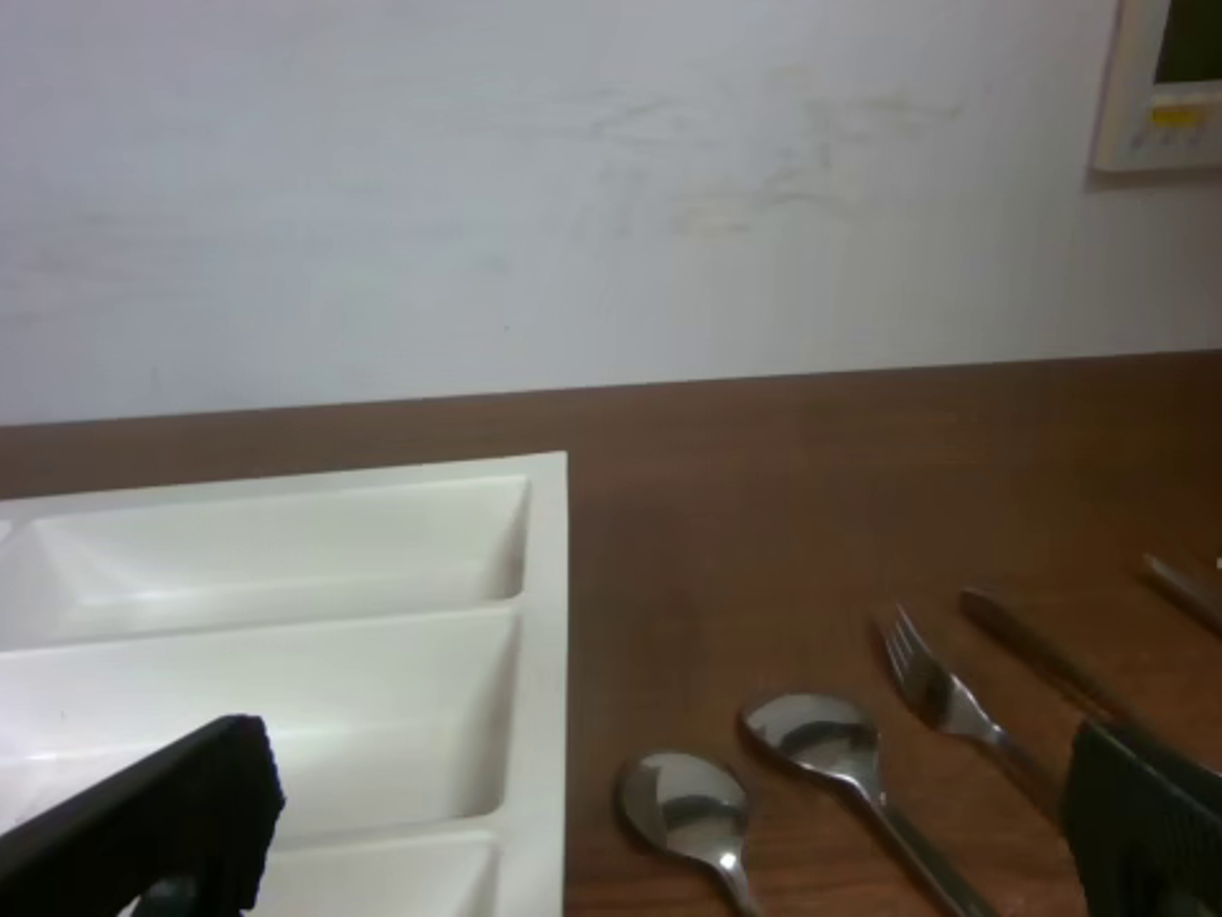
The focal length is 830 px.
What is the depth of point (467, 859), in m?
0.230
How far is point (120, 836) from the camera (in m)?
0.070
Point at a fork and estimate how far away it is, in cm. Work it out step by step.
Pixel: (935, 691)
Endpoints: (884, 634), (1056, 826)
Size in the image = sqrt((1056 - 884)^2 + (826 - 634)^2) = 258 px
True size: about 10.1 cm
Depth = focal length * true size / size in the image = 830 * 10.1 / 258 = 32.5 cm
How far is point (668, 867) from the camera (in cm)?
27.4
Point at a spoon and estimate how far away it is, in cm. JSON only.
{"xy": [681, 798], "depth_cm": 29.4}
